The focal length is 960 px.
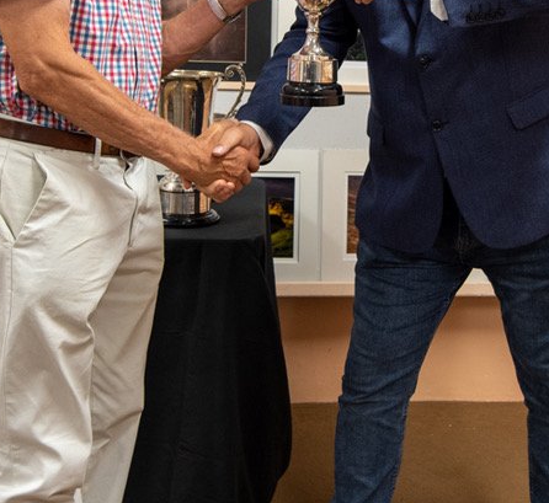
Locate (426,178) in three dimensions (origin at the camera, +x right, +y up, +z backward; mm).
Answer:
(327, 160, -2112)

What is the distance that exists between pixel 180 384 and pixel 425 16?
3.46 feet

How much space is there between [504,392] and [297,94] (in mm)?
2257

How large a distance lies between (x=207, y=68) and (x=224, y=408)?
1585mm

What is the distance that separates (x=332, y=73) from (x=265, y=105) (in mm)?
195

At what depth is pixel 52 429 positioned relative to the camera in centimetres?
168

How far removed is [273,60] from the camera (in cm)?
231

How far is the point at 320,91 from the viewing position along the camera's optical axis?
78.9 inches

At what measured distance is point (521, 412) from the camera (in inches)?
149

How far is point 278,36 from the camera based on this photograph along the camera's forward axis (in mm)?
3536

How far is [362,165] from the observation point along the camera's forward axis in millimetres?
3614

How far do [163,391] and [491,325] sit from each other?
1843mm

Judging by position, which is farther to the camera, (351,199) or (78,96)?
(351,199)

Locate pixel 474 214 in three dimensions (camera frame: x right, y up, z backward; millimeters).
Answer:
(420, 81, -2078)

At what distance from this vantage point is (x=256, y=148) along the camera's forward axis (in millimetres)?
2115

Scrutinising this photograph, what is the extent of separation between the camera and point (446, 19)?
184 cm

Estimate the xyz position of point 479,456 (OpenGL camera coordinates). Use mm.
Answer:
(685, -689, -3372)

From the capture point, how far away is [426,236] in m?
2.16

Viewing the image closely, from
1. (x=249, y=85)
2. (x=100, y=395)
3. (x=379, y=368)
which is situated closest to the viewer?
(x=100, y=395)

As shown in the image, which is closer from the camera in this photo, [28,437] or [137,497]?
[28,437]

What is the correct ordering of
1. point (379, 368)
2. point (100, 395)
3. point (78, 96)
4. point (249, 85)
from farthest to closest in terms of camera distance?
point (249, 85)
point (379, 368)
point (100, 395)
point (78, 96)

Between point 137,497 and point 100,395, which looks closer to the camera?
point 100,395

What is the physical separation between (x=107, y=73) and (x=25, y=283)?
395mm
